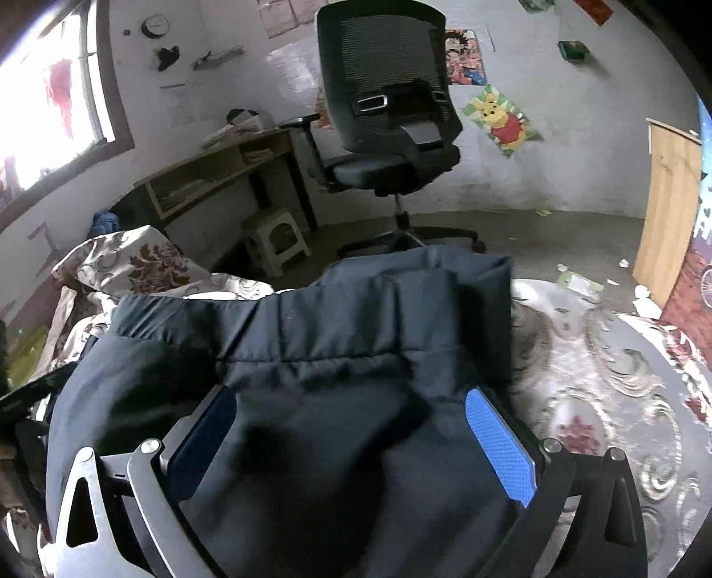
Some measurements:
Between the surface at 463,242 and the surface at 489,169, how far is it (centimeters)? 58.9 centimeters
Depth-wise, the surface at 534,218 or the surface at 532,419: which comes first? the surface at 532,419
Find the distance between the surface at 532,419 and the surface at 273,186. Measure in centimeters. 185.1 centimeters
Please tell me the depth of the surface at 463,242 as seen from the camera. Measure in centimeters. 114.8 centimeters
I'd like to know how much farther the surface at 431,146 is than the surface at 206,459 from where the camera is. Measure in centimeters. 56.6 centimeters
